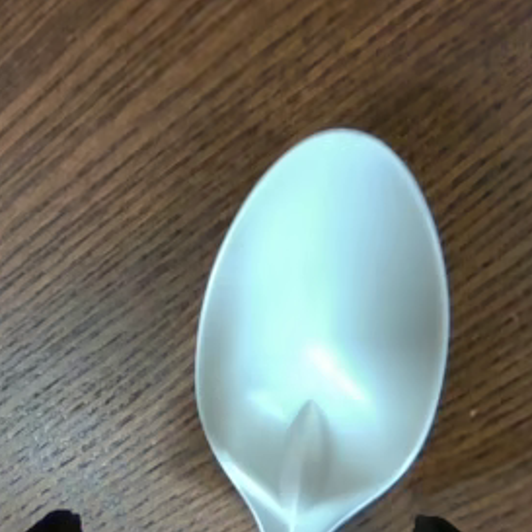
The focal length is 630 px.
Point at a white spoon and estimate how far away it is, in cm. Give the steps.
Pixel: (326, 310)
Opposite edges: (197, 387), (436, 409)
Apparent span = sqrt((436 - 197)**2 + (409 - 387)**2) = 240 px
Physical span ~ 3.8 cm
Depth = focal length * physical span / apparent span = 630 * 3.8 / 240 = 10.0 cm
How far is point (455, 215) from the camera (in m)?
0.099
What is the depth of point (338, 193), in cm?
9.8
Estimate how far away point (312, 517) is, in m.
0.101
